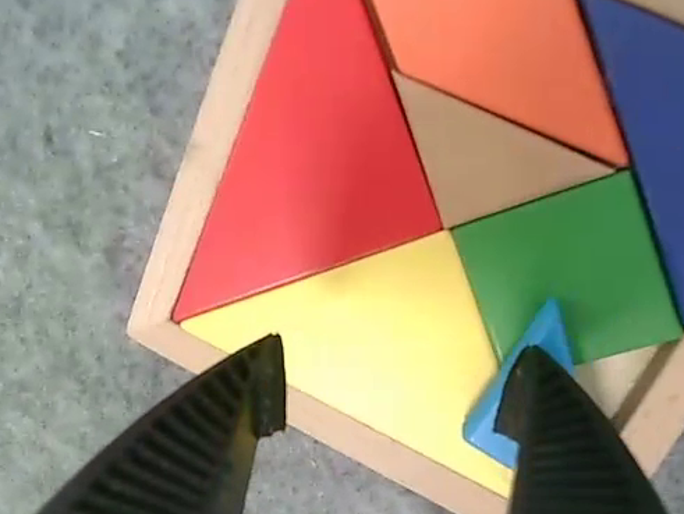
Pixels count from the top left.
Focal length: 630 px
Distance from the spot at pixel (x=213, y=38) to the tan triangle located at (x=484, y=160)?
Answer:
72 mm.
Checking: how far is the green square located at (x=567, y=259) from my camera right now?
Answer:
142 mm.
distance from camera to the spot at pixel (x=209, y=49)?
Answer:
155 mm.
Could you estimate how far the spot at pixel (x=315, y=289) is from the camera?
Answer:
163 mm.
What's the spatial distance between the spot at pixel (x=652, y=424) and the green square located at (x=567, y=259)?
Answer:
40 mm.
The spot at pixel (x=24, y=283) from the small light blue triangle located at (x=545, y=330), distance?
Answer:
146 mm.
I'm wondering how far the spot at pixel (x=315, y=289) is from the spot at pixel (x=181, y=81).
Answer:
63 mm.
